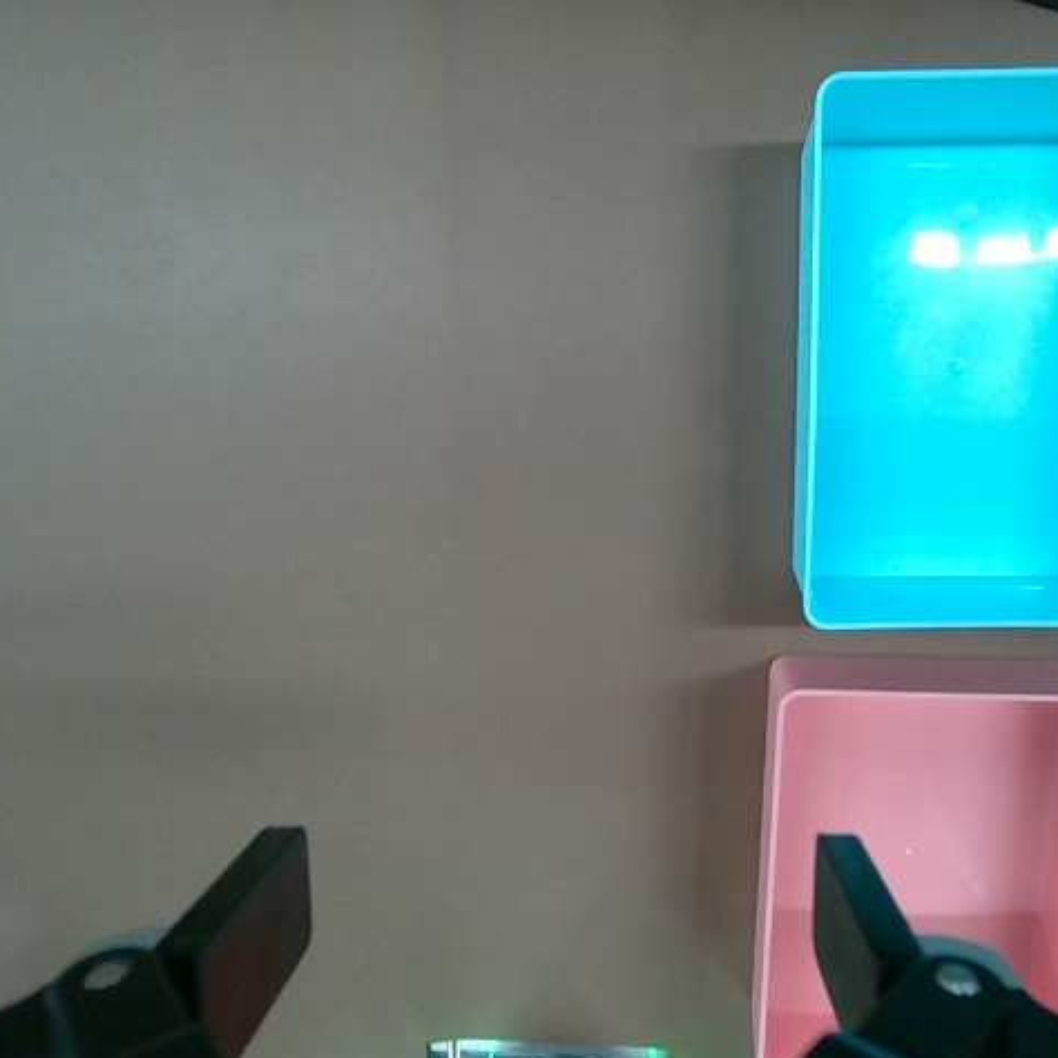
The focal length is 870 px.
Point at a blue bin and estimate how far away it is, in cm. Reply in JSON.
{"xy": [1018, 233], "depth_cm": 58.4}
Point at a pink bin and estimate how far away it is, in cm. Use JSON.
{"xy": [989, 782], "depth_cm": 64.8}
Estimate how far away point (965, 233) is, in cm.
58.4
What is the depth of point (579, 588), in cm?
63.4
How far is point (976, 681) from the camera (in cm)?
57.8
